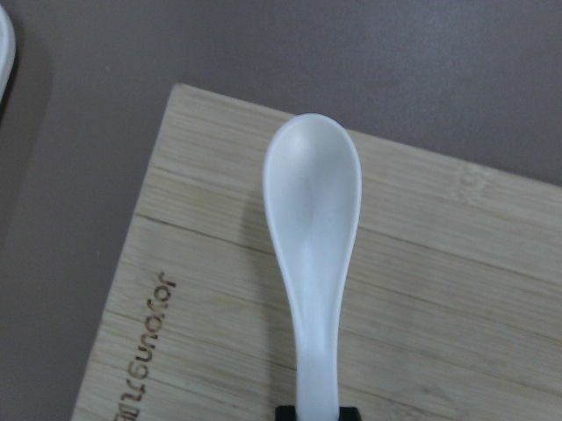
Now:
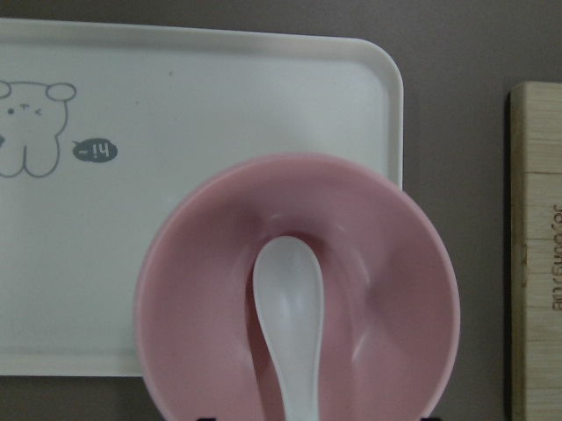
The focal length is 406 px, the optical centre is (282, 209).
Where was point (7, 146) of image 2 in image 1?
out of view
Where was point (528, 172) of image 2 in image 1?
[137, 214]
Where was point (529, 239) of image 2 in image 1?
[108, 310]
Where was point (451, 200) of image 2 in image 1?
[50, 228]
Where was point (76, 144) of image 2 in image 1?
out of view
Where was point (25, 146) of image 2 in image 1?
out of view
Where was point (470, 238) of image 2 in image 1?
[59, 287]
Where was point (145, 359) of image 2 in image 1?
out of view
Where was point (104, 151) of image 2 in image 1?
out of view
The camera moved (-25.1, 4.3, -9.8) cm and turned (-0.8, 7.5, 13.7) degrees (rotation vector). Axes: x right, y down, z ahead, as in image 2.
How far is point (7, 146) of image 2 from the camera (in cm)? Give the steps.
Match in image 1: out of view, so can't triangulate
Depth ≈ 25.9 cm
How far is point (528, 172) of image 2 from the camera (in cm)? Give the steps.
Match in image 1: (137, 214)
Lens distortion: small
Corrected for the turn = (137, 214) rotated by (0.8, -7.5, -13.7) degrees = (79, 251)
Disparity in x = 79 - 528 = -449 px
Pixels from centre = 79 - 282 = -203 px
Depth = (focal length × move right - pixels from centre × move ahead) / disparity = (406 × (-25.1) - (-203) × (-9.8)) / (-449) = (-10190.6 - 1989.4) / (-449) = -12180 / (-449) = 27.1 cm
